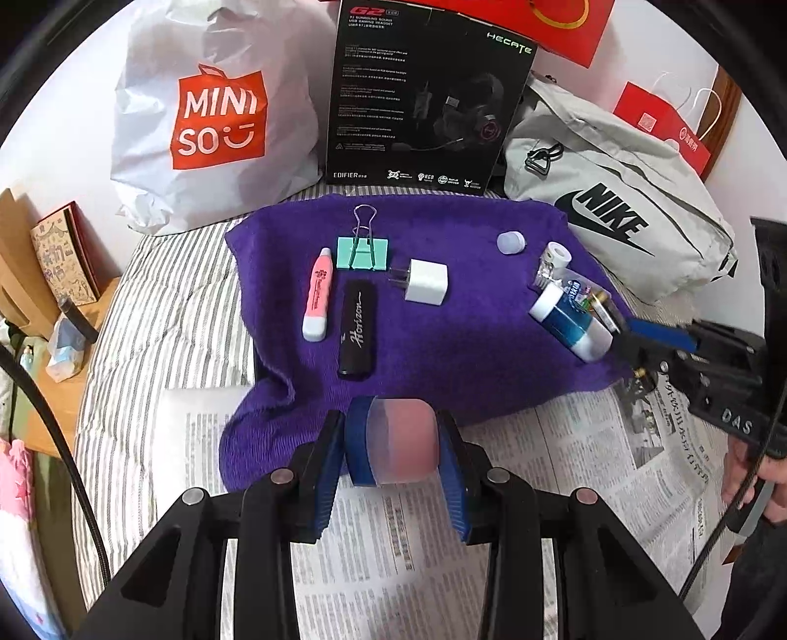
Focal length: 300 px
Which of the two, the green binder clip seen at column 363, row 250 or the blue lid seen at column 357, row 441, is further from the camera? The green binder clip.
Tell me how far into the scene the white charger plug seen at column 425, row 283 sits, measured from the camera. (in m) Roughly 0.217 m from the viewpoint.
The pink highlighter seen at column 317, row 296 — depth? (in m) Around 0.212 m.
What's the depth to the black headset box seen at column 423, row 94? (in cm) 23.5 cm from the camera.
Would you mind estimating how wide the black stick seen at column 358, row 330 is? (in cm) Probably around 2.4 cm.
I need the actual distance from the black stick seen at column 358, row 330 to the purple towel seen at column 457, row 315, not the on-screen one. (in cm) roughly 8.2 cm
